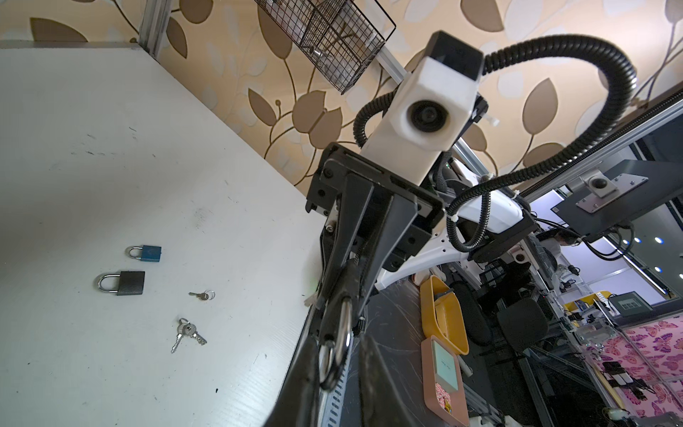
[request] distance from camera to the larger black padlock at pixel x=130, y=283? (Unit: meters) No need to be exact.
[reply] roughly 0.34 m
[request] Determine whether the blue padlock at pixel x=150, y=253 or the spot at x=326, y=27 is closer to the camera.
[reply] the blue padlock at pixel x=150, y=253
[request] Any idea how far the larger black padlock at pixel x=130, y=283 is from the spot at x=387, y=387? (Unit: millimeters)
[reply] roughly 426 mm
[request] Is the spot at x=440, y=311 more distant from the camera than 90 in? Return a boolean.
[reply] false
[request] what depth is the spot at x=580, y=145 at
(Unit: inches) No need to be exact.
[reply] roughly 4 in
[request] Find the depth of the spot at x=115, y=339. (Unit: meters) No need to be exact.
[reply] roughly 0.31 m
